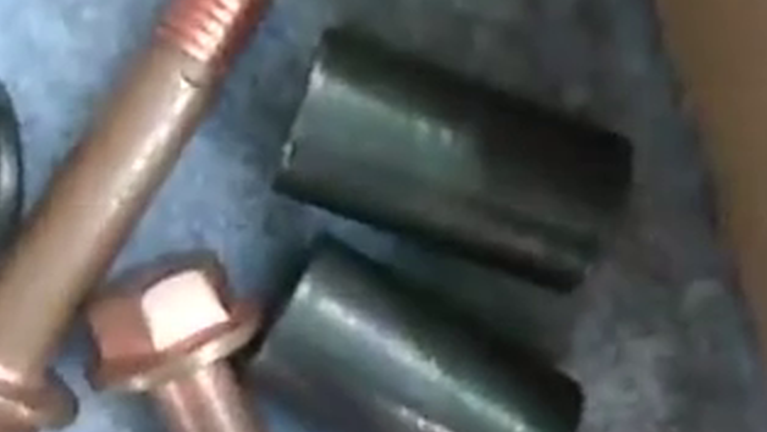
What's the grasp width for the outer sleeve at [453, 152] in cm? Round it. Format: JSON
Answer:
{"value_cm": 2}
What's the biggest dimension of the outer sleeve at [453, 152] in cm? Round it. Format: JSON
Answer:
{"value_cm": 4}
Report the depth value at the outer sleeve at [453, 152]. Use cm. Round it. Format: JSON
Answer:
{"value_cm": 12}
